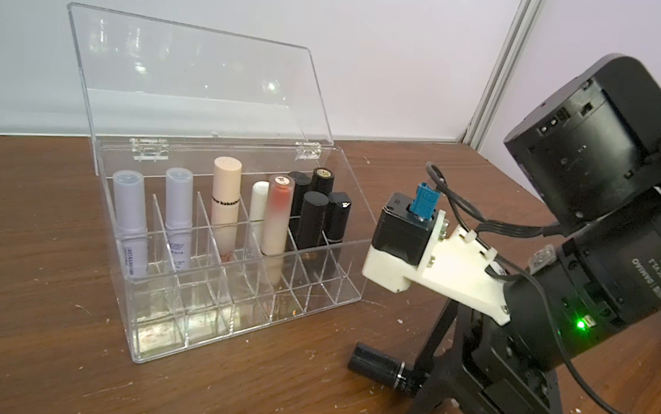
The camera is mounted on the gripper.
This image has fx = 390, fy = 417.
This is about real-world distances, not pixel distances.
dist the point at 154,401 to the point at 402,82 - 567 mm
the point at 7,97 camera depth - 475 mm
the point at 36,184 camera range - 411 mm
